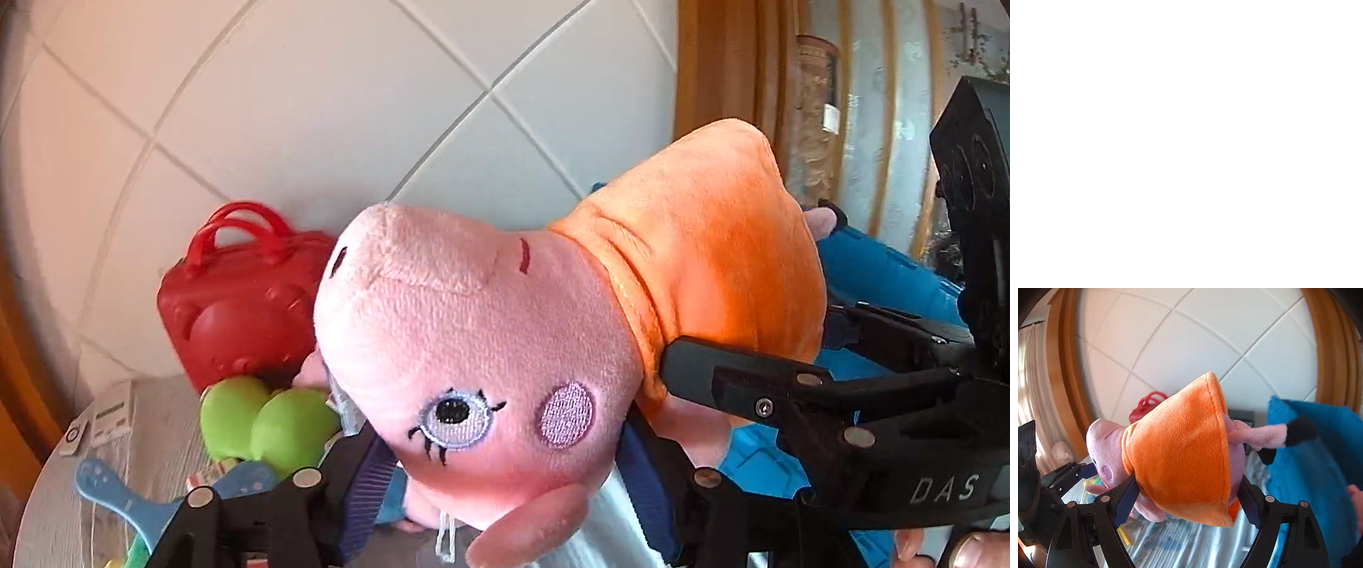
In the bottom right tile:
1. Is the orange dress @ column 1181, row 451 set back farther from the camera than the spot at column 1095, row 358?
no
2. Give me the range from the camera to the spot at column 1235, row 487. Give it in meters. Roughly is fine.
0.09 meters
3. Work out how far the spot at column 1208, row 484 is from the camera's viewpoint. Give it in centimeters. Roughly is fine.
9 centimeters
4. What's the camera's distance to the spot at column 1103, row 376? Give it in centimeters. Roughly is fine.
73 centimeters
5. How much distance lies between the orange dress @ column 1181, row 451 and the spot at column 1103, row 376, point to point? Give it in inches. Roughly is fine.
38 inches
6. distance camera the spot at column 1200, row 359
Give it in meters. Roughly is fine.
0.57 meters
